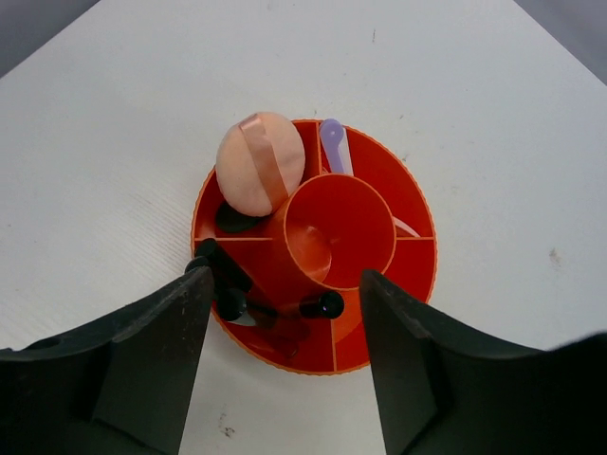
[request] What's the length of the vector from the spot at (64, 162) to the spot at (508, 322), in cm?
[reply] 39.9 centimetres.
[request] Can you tell how far the spot at (508, 322) is from the camera, in cm?
[reply] 34.5 centimetres.
[request] Could you check which is nearer to the camera, the spot at (215, 100) or the spot at (66, 298)?
[reply] The spot at (66, 298).
